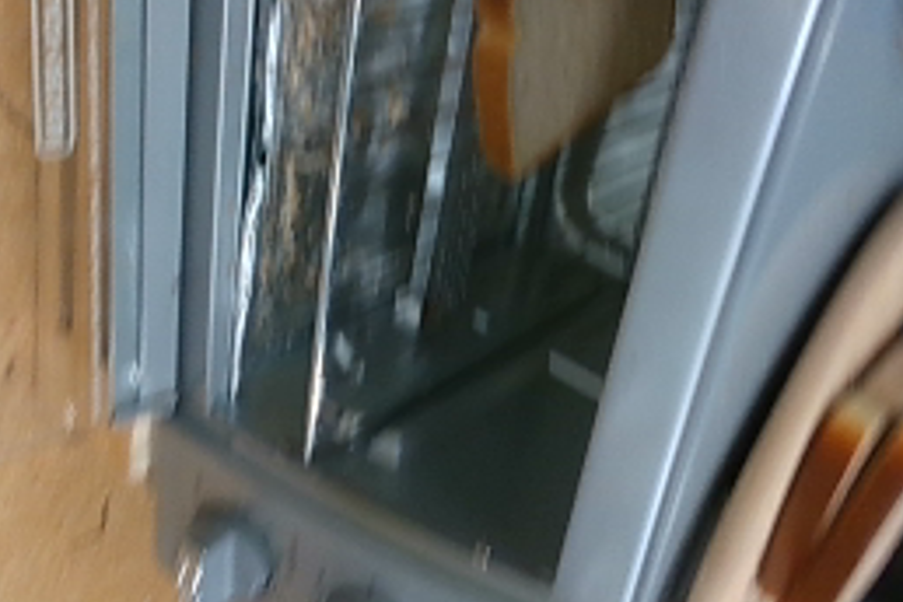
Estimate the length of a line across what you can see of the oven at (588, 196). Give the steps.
Actual size ≈ 29.1 cm
Opposite edges: (47, 196), (890, 196)
Size in the image = 890 - 47 = 843 px
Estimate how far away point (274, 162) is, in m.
0.348
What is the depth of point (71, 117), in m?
0.319
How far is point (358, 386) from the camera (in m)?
0.412
